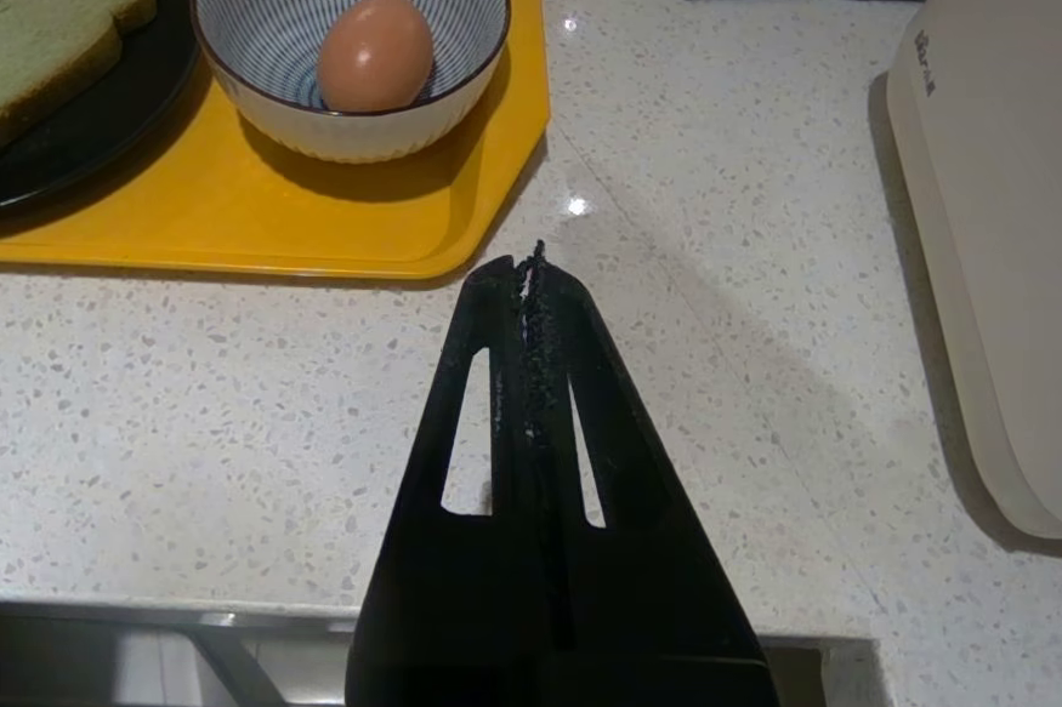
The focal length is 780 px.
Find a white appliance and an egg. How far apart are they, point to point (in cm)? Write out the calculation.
White appliance: pixel (1054, 75), depth ≈ 23.8 cm
Egg: pixel (374, 57), depth ≈ 29.1 cm
Difference across the image ≈ 21.5 cm
Depth difference = 29.1 - 23.8 = 5.3 cm
Distance = √(difference across the image² + depth difference²) = √(21.5² + 5.3²) = 22.1 cm
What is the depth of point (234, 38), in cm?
29.9
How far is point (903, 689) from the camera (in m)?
0.246
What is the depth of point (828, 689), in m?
0.264
